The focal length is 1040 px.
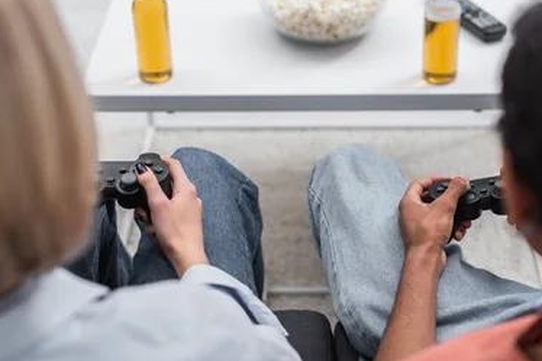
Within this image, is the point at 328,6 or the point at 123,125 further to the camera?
the point at 123,125

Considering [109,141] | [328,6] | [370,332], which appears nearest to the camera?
[370,332]

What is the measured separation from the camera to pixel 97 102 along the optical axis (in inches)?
66.5

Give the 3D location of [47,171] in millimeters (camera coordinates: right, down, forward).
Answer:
(-157, -6, 741)

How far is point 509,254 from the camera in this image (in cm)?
203

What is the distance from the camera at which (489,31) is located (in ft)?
5.76

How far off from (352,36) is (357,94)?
157 mm

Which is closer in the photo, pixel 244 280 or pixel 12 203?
pixel 12 203

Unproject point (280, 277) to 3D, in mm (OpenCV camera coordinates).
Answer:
(18, 189, 2022)

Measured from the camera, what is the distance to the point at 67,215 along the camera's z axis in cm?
78

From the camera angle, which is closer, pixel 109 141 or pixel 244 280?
pixel 244 280

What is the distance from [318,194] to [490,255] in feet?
1.97

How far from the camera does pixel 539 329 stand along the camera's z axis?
2.62 ft

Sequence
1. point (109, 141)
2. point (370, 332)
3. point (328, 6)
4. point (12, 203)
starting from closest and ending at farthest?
1. point (12, 203)
2. point (370, 332)
3. point (328, 6)
4. point (109, 141)

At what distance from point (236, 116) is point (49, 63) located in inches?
67.5

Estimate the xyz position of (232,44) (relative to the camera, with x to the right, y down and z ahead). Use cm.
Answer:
(-7, -23, 181)

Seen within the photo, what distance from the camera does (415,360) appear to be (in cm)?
81

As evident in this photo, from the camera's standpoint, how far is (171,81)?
1.71m

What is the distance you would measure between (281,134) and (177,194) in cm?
105

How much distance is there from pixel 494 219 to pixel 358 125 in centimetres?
43

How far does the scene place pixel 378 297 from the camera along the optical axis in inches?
51.9

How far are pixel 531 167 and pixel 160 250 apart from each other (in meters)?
0.73

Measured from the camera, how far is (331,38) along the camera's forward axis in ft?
5.75
